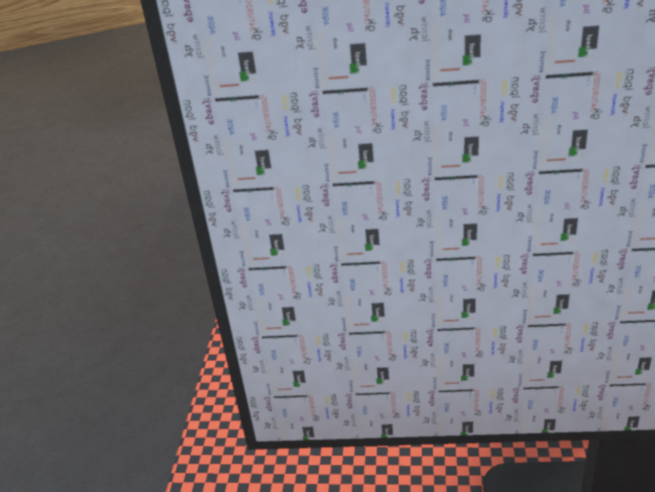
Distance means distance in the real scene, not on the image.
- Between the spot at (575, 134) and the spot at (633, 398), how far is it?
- 9.2 in.
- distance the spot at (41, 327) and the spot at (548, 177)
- 80.1 in.
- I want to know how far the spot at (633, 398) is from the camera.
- 23.2 in.
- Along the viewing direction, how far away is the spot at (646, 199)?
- 19.1 in.
